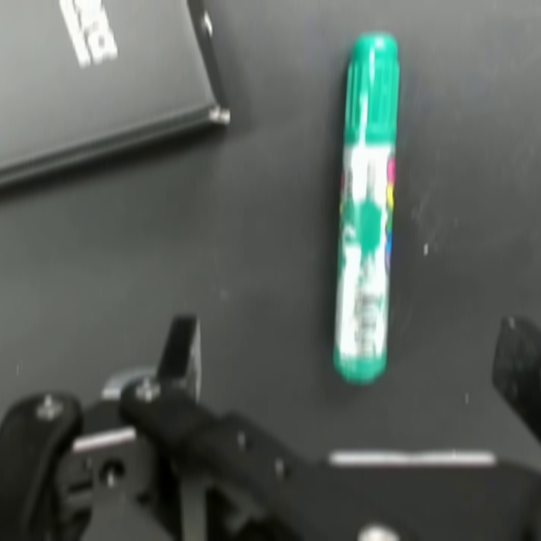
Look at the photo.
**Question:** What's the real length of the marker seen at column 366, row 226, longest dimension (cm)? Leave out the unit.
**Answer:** 11.9

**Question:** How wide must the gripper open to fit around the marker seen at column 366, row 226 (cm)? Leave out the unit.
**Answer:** 1.8

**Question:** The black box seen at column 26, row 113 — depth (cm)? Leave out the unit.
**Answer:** 16.6

